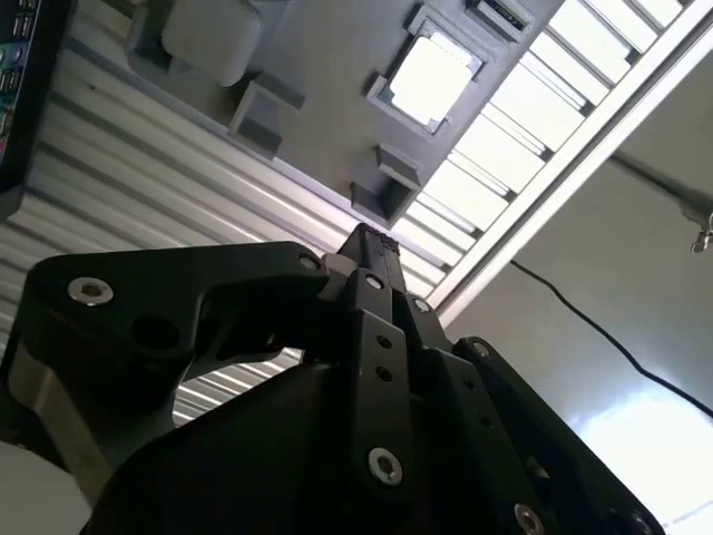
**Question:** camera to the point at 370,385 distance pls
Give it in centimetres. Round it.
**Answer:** The camera is 8 cm from the point at 370,385.

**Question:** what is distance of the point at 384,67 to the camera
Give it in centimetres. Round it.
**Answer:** About 29 cm from the camera.

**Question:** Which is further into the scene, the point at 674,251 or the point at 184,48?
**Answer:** That would be the point at 674,251.

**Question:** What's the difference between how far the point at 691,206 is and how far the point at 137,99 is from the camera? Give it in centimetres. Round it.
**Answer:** The point at 691,206 sits 17 cm further back.

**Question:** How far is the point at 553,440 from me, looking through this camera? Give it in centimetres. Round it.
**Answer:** Looks like 9 cm.

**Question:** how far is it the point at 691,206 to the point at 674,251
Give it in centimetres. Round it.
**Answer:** They're about 8 cm apart.

